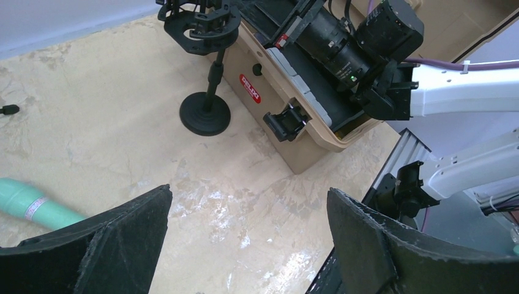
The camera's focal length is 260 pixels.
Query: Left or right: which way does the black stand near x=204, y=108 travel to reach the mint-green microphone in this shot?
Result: left
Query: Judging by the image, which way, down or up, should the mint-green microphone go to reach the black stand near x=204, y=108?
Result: up
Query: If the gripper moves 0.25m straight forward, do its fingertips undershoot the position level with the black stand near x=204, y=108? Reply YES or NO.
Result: YES
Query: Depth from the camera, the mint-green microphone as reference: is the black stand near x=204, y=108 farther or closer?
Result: farther
